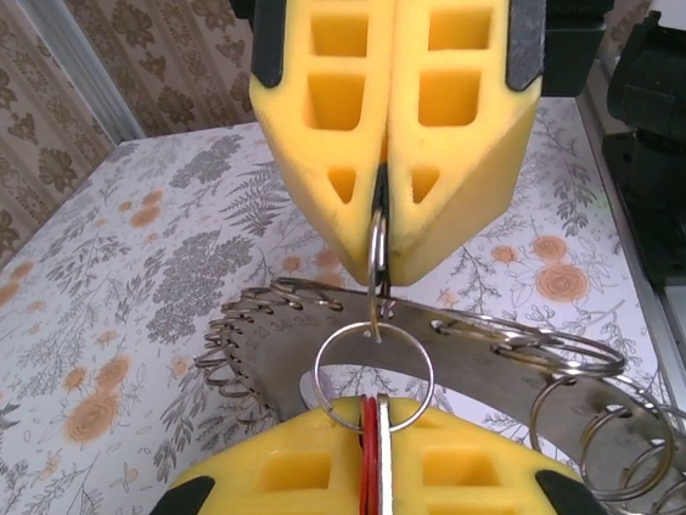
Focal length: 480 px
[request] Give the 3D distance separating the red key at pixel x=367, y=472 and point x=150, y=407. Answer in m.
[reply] 0.379 m
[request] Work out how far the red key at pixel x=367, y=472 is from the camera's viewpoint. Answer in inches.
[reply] 2.5 in
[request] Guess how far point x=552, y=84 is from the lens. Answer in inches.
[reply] 5.2 in
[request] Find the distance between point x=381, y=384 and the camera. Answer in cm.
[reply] 35.2 cm
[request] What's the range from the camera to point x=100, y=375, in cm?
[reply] 43.6 cm
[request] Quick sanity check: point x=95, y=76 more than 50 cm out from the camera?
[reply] yes
